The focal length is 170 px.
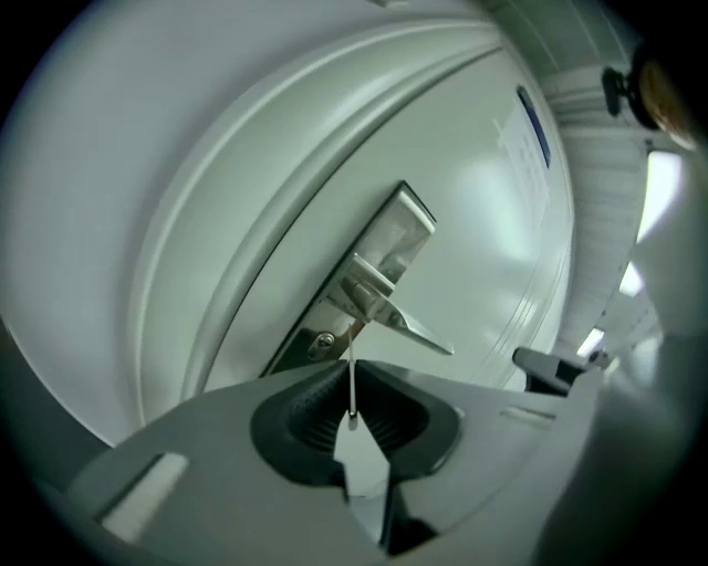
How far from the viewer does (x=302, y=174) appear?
13.0cm

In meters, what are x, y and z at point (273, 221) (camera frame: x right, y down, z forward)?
(-0.070, -0.054, 0.135)

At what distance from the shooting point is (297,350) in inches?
6.54

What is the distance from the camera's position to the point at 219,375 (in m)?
0.150

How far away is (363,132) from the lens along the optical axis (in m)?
0.134

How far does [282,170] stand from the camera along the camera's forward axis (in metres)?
0.121

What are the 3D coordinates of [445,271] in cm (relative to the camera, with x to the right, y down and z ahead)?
(12.9, -1.6, 21.5)

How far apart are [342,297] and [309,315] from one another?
0.038m

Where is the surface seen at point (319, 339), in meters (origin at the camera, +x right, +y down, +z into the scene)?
(-0.036, 0.062, 0.171)

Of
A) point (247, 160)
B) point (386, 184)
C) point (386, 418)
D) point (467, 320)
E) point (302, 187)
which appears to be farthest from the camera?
point (467, 320)

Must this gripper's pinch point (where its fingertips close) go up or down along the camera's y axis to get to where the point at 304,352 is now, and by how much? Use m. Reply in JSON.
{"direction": "down", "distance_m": 0.022}

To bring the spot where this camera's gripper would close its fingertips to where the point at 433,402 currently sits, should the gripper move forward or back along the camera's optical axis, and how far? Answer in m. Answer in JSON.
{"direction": "back", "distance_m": 0.056}

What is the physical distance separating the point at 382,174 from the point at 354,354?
210 millimetres

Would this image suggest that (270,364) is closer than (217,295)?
No

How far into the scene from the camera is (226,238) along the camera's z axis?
11.9 cm

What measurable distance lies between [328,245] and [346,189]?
0.188 feet

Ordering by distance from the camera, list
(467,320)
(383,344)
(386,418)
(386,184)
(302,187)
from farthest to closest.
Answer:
(467,320) > (383,344) > (386,184) > (302,187) > (386,418)

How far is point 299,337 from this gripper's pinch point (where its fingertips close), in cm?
8.3

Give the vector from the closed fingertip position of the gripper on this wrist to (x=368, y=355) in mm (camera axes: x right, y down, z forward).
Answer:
(13, 43, 100)

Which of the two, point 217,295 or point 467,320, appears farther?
point 467,320

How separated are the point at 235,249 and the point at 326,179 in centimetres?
10.5

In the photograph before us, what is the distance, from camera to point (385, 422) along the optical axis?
0.238 ft

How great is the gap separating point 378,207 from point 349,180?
0.040m

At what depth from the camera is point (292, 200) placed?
13.6 cm

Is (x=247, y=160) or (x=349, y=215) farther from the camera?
(x=349, y=215)

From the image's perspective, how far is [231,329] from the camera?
5.75 inches

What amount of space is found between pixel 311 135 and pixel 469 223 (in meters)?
0.230
